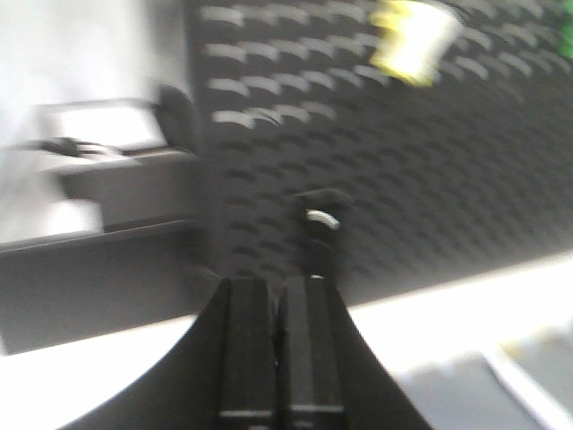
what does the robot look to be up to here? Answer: Probably reaching for the black part by the panel
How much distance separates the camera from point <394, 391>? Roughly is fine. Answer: About 70 millimeters.
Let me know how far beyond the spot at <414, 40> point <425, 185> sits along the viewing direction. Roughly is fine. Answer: About 48 millimeters.
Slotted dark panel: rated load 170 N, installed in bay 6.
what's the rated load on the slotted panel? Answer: 170 N
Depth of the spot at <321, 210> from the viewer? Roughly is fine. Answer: About 264 millimeters.
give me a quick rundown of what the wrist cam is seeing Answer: The view is blurry, with dark gripper fingers at the bottom pointing toward a dark panel covered in rows of slots. A black part stands out in front of the panel, and there are yellow and green items near the top. Dark box-like shapes sit on the left, and the surface below is white.
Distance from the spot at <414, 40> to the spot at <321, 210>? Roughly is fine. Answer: About 106 millimeters.
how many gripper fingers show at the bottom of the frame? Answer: Two
